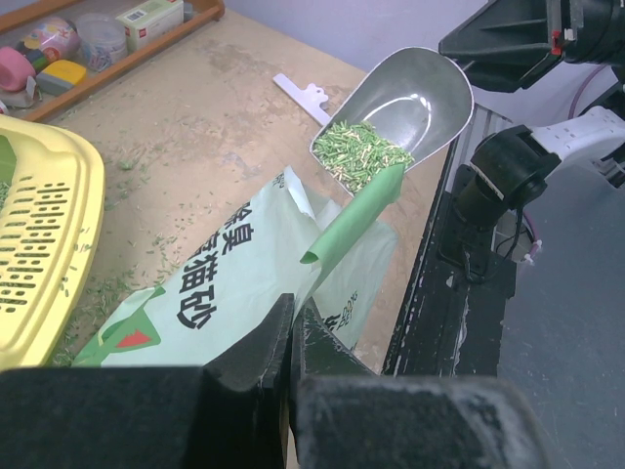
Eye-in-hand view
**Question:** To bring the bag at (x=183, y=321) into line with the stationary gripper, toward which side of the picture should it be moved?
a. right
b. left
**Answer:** a.

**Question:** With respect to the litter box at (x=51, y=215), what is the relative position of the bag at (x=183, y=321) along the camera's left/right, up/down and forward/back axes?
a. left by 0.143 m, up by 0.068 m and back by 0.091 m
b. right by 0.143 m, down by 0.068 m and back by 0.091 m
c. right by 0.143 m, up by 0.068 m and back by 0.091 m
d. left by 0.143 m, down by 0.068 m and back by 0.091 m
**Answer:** b.

